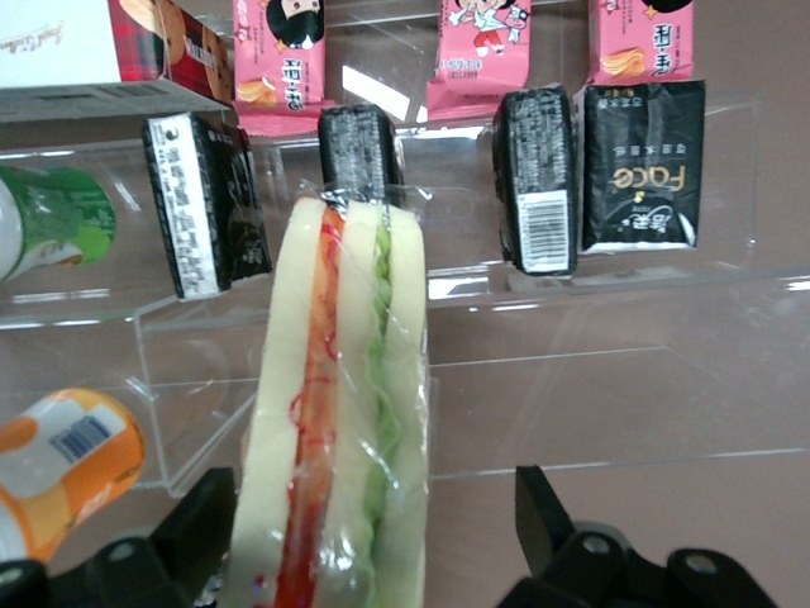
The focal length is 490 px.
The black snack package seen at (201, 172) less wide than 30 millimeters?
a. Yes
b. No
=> b
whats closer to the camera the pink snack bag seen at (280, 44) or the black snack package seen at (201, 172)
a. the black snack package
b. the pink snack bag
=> a
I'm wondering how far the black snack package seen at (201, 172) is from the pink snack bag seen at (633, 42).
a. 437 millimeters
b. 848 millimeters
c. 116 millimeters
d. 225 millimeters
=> d
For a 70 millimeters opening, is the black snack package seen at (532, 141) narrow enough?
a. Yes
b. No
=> a
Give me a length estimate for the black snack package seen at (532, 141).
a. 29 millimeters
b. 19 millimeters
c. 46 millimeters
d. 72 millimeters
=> d
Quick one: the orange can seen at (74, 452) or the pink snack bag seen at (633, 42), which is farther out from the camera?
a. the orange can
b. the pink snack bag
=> b
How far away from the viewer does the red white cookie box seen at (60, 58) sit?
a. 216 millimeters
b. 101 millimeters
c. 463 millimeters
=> a
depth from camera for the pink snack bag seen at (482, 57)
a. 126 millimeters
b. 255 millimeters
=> b
